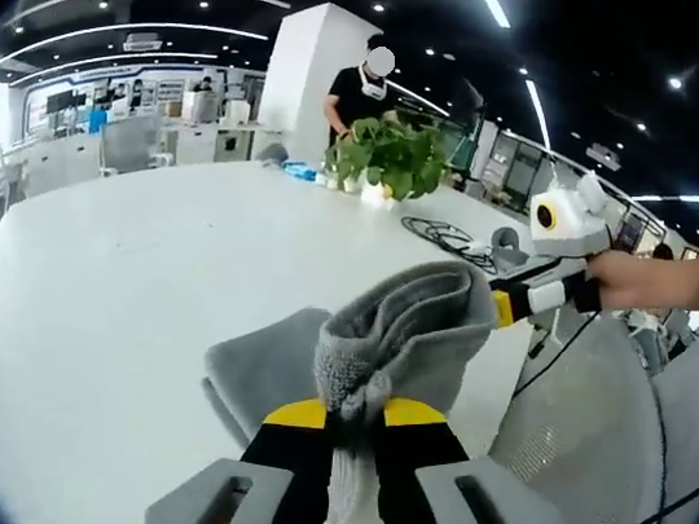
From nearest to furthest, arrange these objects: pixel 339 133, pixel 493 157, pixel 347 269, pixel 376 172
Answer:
1. pixel 347 269
2. pixel 376 172
3. pixel 339 133
4. pixel 493 157

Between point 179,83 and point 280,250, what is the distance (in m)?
7.017

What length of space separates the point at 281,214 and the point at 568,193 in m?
0.592

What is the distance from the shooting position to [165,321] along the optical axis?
10.95 inches

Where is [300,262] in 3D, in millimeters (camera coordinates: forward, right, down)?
(473, -85, 0)

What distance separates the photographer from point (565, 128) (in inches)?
144.40

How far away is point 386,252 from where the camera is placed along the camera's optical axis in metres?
0.588

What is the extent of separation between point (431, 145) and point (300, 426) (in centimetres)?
82.5

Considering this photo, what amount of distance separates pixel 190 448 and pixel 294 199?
678 millimetres

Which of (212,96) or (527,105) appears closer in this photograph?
(212,96)

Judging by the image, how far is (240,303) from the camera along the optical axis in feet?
1.132

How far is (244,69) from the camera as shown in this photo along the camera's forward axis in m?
5.009

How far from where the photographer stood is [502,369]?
343 millimetres

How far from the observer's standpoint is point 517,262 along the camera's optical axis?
646 millimetres

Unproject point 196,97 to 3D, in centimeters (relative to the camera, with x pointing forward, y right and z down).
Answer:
(270.4, -203.6, -216.3)

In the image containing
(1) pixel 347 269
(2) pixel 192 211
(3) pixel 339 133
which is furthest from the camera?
(3) pixel 339 133

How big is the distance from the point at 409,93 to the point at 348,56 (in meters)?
2.614

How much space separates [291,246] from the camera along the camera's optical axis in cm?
51.6

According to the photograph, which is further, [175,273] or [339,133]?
[339,133]

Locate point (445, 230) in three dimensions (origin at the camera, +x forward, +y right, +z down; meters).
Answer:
(0.840, 0.308, -0.102)

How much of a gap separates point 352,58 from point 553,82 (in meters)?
3.000

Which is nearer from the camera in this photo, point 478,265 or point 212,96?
point 478,265

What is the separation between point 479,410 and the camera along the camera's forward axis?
0.272 meters
